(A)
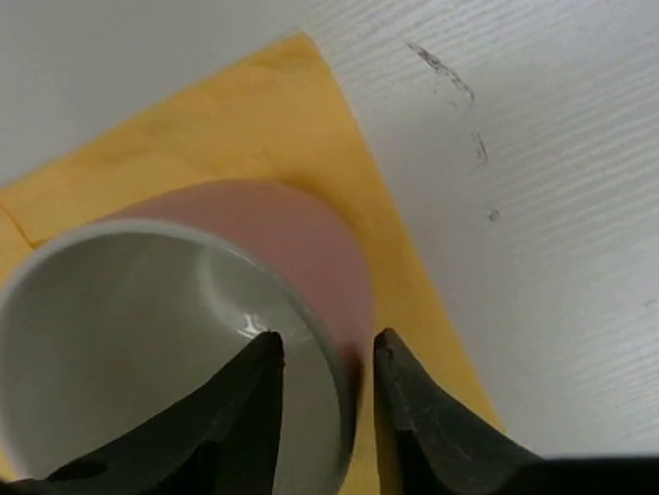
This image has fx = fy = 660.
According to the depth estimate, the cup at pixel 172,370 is 198 millimeters from the camera.
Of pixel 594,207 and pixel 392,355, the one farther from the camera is pixel 594,207.
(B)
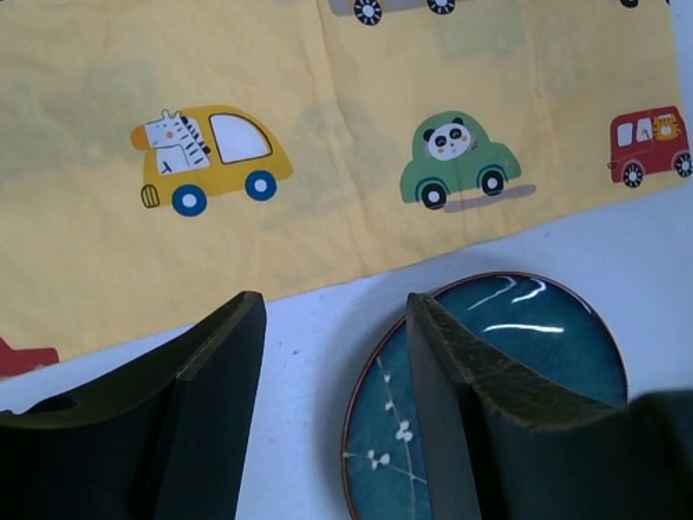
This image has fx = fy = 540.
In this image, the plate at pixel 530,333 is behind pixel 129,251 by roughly 65 millimeters.
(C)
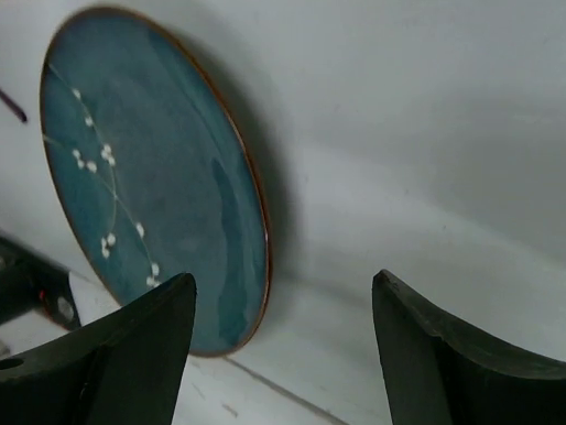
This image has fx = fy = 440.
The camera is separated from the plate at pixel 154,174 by 272 millimeters.
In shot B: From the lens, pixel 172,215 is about 306 millimeters away.
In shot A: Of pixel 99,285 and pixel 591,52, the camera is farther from pixel 591,52.
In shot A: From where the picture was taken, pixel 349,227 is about 224 millimeters away.
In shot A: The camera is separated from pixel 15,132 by 240 millimeters.
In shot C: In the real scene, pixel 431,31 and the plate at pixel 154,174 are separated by 183 millimeters, point to point.
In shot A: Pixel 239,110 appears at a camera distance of 223 millimeters.
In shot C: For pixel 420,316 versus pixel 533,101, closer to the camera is pixel 420,316.
